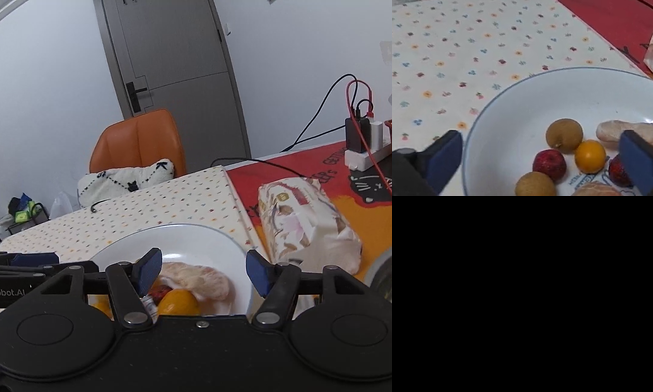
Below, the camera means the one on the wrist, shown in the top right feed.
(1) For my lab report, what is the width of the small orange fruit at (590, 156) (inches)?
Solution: 0.9 inches.
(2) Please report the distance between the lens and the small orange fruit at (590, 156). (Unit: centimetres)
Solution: 21.7 centimetres.
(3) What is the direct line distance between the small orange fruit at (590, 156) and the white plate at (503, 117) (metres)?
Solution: 0.069 metres.
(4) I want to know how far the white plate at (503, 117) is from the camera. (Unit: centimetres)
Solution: 23.3 centimetres.
